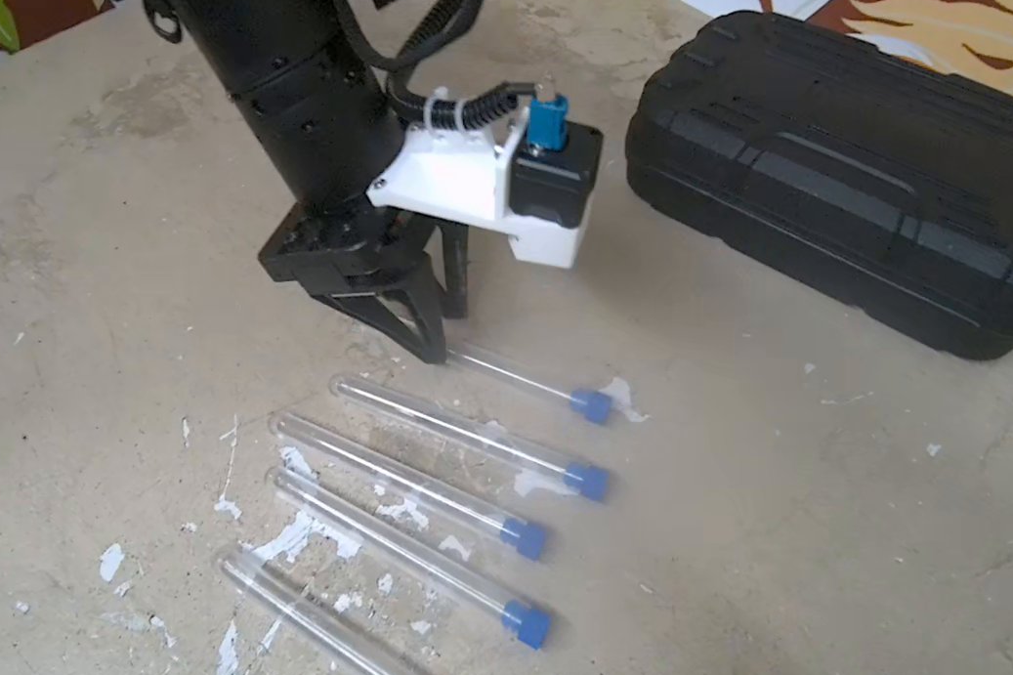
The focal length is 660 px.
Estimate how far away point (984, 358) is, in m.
0.360
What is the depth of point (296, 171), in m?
0.279
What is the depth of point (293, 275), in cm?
29.9
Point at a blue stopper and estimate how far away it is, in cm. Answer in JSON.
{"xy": [585, 477], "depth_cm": 32.9}
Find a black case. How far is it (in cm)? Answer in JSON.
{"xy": [924, 196], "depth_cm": 34.1}
